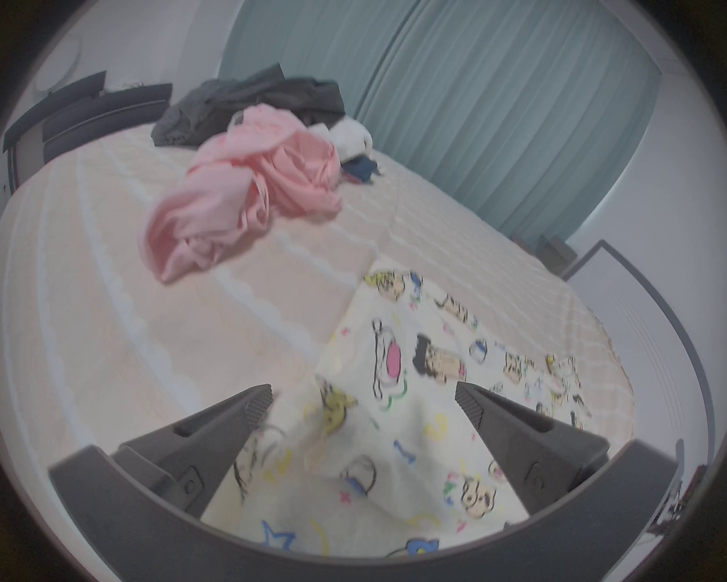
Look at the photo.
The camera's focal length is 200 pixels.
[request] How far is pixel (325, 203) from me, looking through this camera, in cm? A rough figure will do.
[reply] The camera is 23 centimetres from pixel (325, 203).
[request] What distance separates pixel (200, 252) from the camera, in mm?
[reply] It's roughly 125 millimetres from the lens.
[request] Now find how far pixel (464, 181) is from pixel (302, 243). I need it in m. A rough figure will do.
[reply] I get 1.35 metres.
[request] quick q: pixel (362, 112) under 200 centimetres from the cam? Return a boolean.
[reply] True
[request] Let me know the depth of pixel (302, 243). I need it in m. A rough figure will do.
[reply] Estimated at 0.21 metres.
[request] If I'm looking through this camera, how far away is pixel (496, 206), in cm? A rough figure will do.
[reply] Depth: 113 centimetres.
